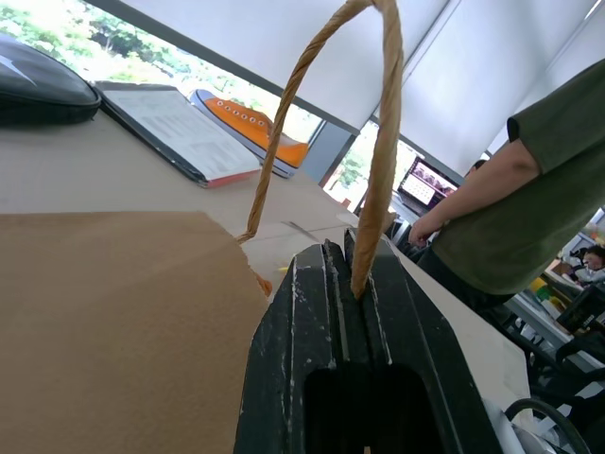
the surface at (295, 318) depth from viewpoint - 2.4 inches.
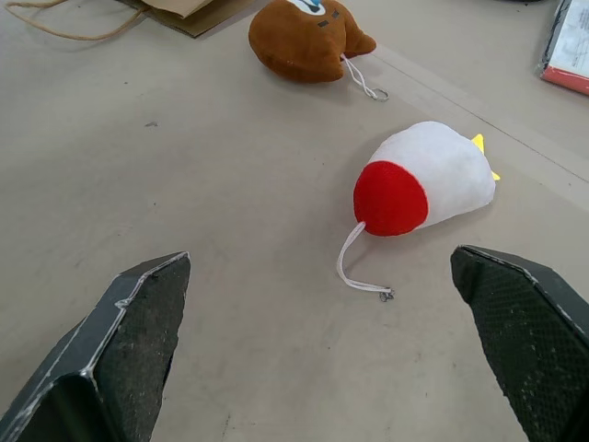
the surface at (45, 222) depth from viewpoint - 8.3 inches.
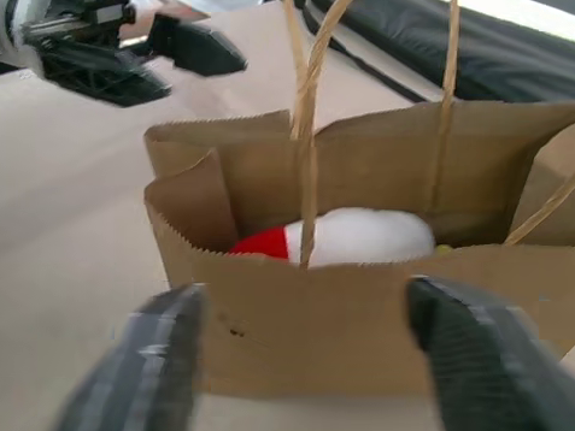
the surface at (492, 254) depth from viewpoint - 7.2 inches.
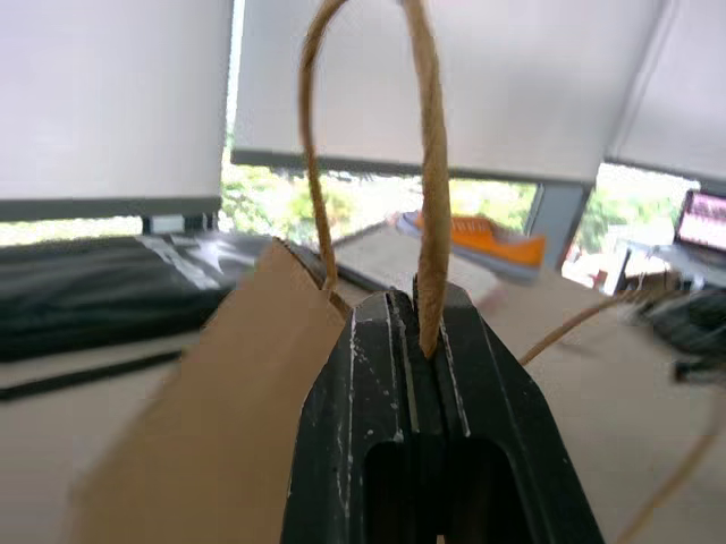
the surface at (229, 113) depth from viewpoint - 28.8 inches.
